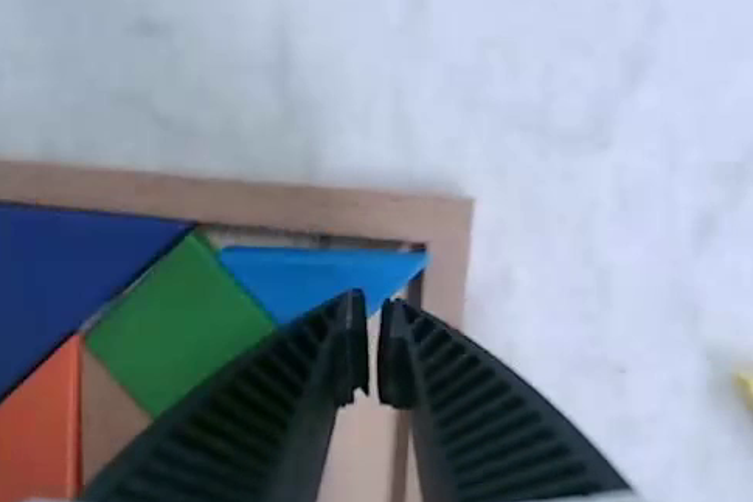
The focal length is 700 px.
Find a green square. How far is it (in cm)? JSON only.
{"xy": [185, 320], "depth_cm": 15.6}
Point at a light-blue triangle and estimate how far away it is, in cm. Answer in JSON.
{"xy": [288, 280], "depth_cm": 15.5}
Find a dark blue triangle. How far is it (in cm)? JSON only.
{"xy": [58, 264], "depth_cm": 15.7}
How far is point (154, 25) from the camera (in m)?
0.159
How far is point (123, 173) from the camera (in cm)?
15.6
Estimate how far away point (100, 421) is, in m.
0.160
